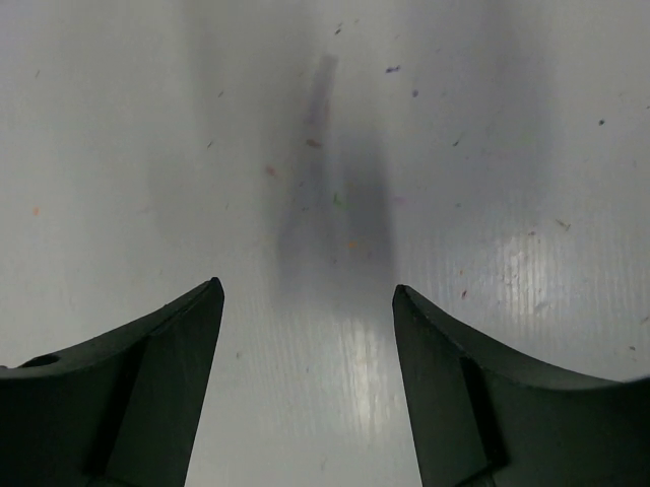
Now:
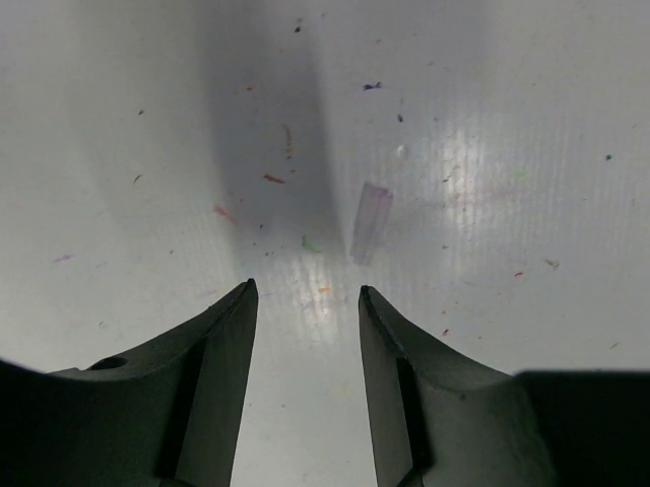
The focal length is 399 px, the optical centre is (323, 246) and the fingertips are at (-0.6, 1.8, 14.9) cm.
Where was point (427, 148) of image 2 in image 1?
[437, 117]
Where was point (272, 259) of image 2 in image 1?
[307, 214]
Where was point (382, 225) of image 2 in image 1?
[402, 183]
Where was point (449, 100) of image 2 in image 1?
[454, 79]
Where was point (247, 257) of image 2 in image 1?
[287, 211]
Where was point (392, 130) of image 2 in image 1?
[408, 103]
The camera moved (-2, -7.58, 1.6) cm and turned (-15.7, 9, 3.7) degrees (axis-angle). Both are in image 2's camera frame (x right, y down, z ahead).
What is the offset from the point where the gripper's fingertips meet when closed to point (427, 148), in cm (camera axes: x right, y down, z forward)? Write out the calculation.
Same point in image 1: (437, 117)
Lens distortion: small
Corrected for the turn = (437, 117) rotated by (15.7, -9, -3.7) degrees = (369, -19)
Shift in y = -19 - 148 = -167 px
Pixels from centre = -19 - 246 = -265 px
Depth = (focal length * move down - pixels from centre * move ahead) / shift = (399 * (-7.58) - (-265) * 1.6) / (-167) = (-3024.42 - (-424)) / (-167) = -2600.42 / (-167) = 15.6 cm
Right of the camera = (x - centre x) * depth / focal length = (427 - 323) * 15.6 / 399 = 4.1 cm
Down from the camera = (y - centre y) * depth / focal length = (148 - 246) * 15.6 / 399 = -3.8 cm
From the fingertips = (right, down, depth) - fingertips = (4.1, -3.8, 15.6) - (-0.6, 1.8, 14.9) = (4.7, -5.6, 0.7) cm
If I closed now, would that point be between the fingertips? no
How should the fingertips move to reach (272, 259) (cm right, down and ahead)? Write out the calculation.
Same point in image 1: (307, 214)
Lens distortion: small
Corrected for the turn = (307, 214) rotated by (15.7, -9, -3.7) degrees = (234, 100)
Shift in y = 100 - 259 = -159 px
Pixels from centre = 100 - 246 = -146 px
Depth = (focal length * move down - pixels from centre * move ahead) / shift = (399 * (-7.58) - (-146) * 1.6) / (-159) = (-3024.42 - (-233.6)) / (-159) = -2790.82 / (-159) = 17.6 cm
Right of the camera = (x - centre x) * depth / focal length = (272 - 323) * 17.6 / 399 = -2.2 cm
Down from the camera = (y - centre y) * depth / focal length = (259 - 246) * 17.6 / 399 = 0.6 cm
From the fingertips = (right, down, depth) - fingertips = (-2.2, 0.6, 17.6) - (-0.6, 1.8, 14.9) = (-1.6, -1.2, 2.7) cm
If I closed now, would that point be between the fingertips? no
